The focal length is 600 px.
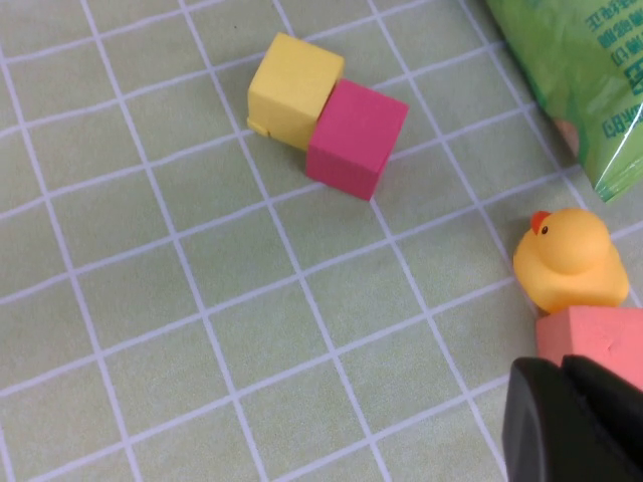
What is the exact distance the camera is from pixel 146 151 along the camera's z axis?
1.029 ft

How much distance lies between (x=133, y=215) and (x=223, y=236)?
46 millimetres

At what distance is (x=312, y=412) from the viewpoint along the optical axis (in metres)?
0.276

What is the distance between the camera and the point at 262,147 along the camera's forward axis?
1.043 ft

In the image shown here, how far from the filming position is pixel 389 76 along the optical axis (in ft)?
1.103

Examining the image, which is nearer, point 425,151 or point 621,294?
point 621,294

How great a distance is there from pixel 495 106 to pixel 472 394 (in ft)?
0.511

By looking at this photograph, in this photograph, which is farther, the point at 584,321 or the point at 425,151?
the point at 425,151

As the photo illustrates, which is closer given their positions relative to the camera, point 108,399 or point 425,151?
point 108,399

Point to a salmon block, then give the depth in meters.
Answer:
[593,342], 0.257 meters

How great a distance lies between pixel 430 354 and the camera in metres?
0.288

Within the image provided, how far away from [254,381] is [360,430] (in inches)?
2.08

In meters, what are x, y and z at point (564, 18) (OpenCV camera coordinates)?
(0.120, -0.113, 0.298)

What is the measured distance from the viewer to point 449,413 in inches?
11.00

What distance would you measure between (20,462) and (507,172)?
27.0cm

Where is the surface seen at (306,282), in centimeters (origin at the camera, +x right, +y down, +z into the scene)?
(-0.6, 1.6, 29.6)

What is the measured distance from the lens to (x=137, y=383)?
27.7 centimetres

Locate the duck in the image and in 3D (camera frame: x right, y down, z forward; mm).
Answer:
(570, 263), at (110, 6, 267)

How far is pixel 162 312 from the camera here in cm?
28.7
